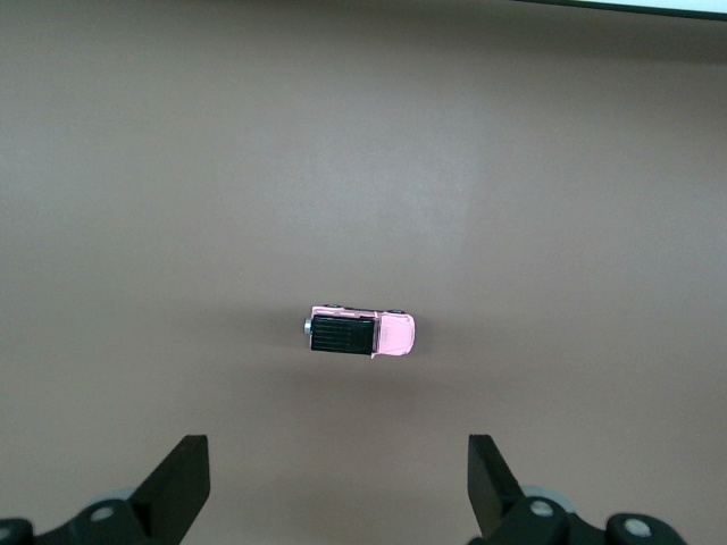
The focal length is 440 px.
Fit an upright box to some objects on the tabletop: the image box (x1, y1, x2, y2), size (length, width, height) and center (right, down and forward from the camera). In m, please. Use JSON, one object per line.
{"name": "pink toy car", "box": [304, 304, 415, 358], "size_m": [0.127, 0.053, 0.050], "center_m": [-0.003, 0.067, 0.527]}

